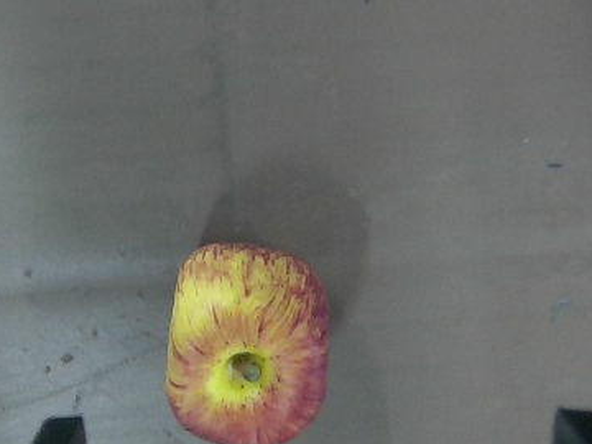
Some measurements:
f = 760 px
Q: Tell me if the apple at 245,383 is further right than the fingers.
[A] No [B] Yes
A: A
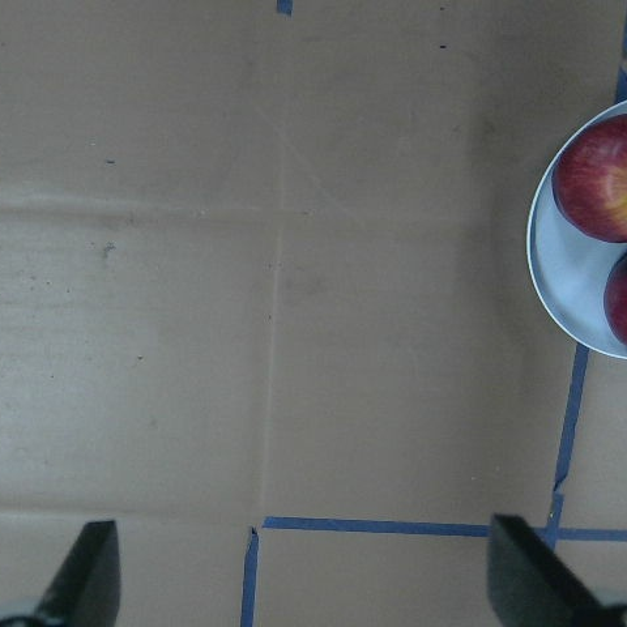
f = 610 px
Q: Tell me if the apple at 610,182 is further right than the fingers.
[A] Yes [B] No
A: A
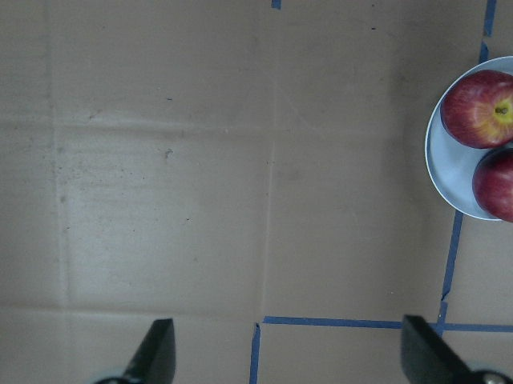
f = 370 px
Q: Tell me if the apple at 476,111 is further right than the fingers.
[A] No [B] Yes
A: B
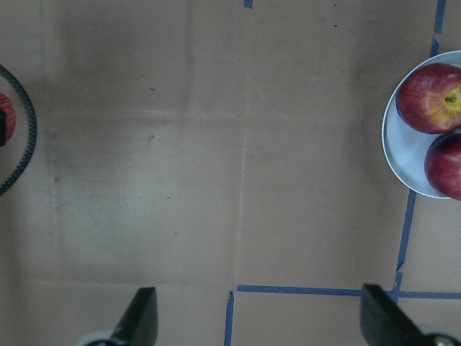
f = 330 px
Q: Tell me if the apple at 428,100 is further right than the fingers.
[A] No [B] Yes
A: B
